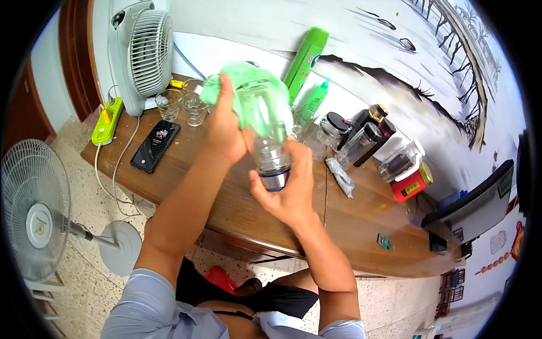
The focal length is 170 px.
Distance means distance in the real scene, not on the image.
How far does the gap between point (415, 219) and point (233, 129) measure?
0.933 m

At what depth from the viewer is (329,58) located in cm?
43.7

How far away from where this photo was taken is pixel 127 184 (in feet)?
1.033

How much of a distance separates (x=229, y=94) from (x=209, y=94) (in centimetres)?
4.9

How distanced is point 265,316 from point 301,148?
0.507 meters

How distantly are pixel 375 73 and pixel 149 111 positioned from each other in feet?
2.442

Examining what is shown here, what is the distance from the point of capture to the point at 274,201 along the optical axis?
0.938 ft

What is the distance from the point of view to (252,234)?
0.368 meters

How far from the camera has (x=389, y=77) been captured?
0.407 m

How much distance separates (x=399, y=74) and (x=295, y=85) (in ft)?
1.233

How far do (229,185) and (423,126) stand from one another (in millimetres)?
825

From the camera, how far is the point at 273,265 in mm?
1116

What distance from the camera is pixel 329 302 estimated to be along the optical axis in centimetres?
28.6

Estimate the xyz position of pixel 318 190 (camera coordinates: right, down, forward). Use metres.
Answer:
(0.154, 0.049, 0.491)

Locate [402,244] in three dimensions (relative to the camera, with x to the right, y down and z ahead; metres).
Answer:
(0.546, 0.285, 0.488)

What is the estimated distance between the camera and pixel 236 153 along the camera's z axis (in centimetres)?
28.8

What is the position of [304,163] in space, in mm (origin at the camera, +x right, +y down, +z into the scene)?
(58, -16, 259)

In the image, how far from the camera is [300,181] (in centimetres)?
26.2
